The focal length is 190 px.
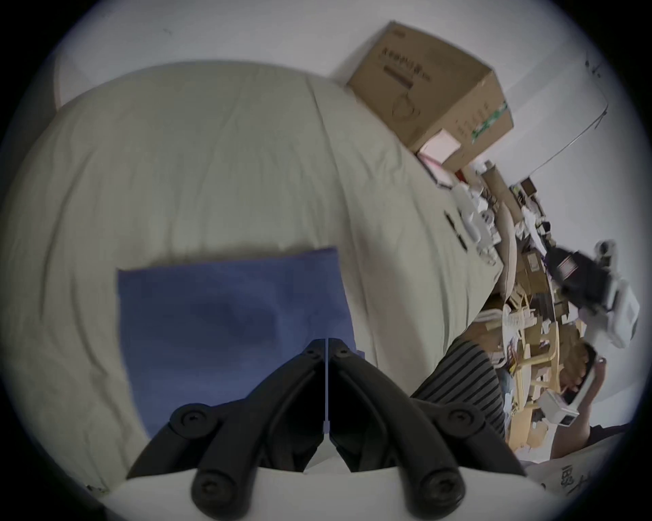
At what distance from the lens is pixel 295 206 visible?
26.0cm

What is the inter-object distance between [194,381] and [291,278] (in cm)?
14.8

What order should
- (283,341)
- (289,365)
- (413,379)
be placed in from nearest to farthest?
1. (289,365)
2. (283,341)
3. (413,379)

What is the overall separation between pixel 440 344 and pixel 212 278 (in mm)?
365

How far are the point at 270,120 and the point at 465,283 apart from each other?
0.599m

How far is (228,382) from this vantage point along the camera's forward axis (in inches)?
5.57

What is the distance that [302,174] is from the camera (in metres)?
0.293

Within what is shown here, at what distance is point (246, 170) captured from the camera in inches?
9.81

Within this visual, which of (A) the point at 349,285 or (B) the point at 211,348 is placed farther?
(A) the point at 349,285

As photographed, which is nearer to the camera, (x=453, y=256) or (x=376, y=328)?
(x=376, y=328)

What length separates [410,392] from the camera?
22.6 centimetres

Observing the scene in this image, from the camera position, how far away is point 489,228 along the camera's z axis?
56.1 centimetres

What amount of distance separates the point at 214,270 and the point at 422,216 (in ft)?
1.439

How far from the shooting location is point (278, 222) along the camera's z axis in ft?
0.785

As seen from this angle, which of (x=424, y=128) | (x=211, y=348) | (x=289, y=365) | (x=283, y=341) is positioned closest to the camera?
(x=289, y=365)

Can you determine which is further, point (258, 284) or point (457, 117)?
point (457, 117)

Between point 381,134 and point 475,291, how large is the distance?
0.579 m

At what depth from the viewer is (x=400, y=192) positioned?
1.370 ft

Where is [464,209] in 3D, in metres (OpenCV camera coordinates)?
(0.526, -0.199, 0.597)

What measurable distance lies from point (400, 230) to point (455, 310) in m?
0.212

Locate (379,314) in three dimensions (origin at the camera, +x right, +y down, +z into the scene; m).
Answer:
(0.073, 0.073, 0.252)

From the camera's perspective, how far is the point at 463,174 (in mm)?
849

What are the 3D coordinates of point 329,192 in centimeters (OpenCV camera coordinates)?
(0.6, -11.3, 30.2)
